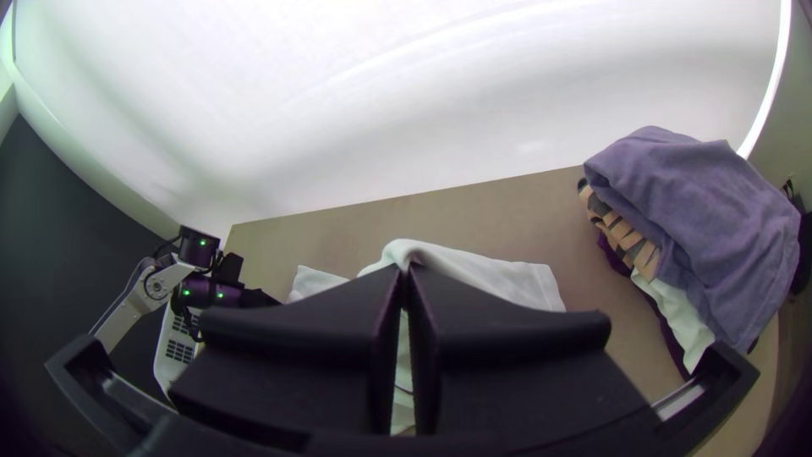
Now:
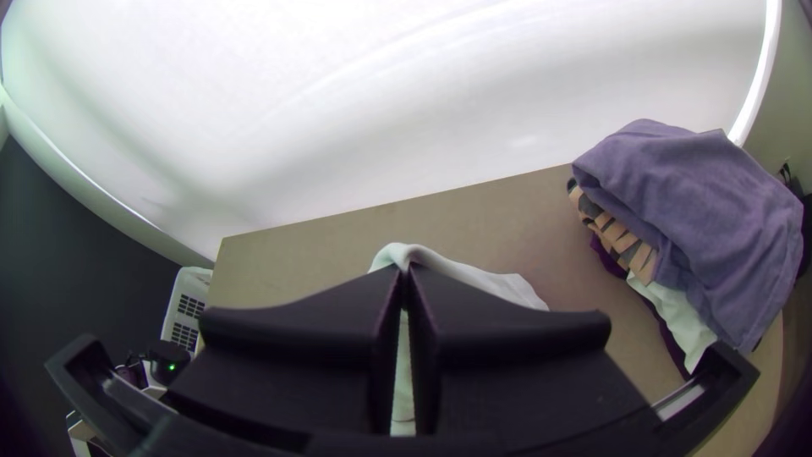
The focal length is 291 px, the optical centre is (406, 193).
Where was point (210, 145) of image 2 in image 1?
[227, 131]
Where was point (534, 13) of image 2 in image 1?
[552, 20]
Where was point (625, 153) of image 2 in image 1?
[633, 156]
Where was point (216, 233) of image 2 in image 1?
[225, 219]
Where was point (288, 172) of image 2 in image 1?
[305, 161]
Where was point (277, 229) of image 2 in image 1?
[289, 218]
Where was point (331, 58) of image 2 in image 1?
[357, 52]
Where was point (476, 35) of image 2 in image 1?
[497, 37]
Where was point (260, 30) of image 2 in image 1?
[287, 20]
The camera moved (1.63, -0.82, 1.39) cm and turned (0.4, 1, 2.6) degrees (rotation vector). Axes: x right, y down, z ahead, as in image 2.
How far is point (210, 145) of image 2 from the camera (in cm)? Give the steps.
Same point in image 1: (227, 131)
Lens distortion: too large to triangulate
Estimated depth: about 47.8 cm
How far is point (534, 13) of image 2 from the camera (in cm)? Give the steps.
Same point in image 1: (552, 20)
Lens distortion: too large to triangulate
Estimated depth: about 27.4 cm
